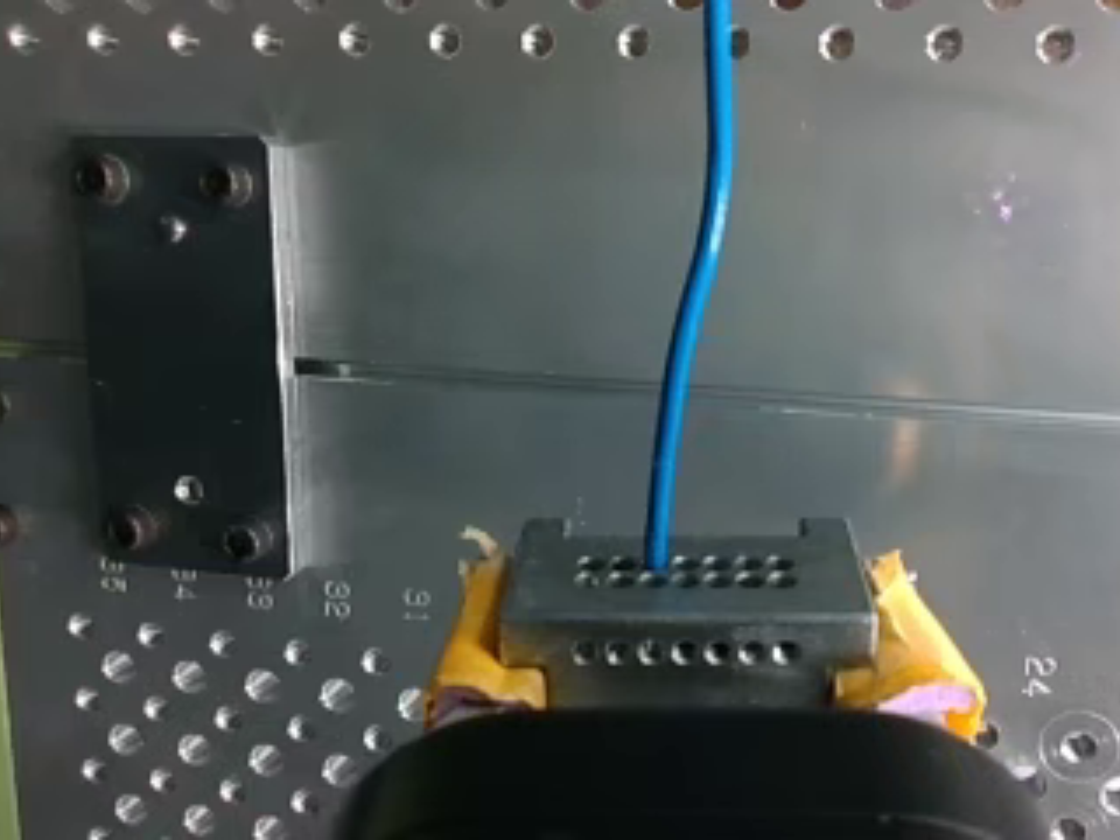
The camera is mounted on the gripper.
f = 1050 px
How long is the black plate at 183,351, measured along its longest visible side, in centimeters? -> approx. 9.8 centimeters
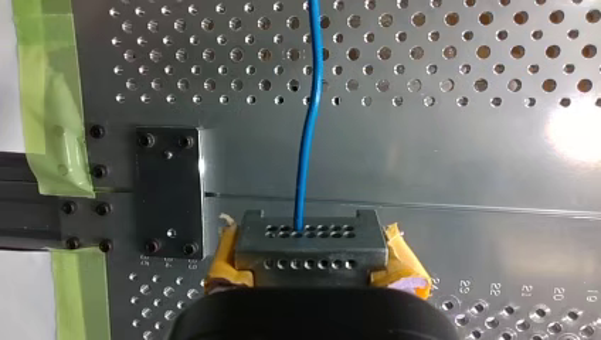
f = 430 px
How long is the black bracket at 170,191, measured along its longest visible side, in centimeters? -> approx. 9.8 centimeters
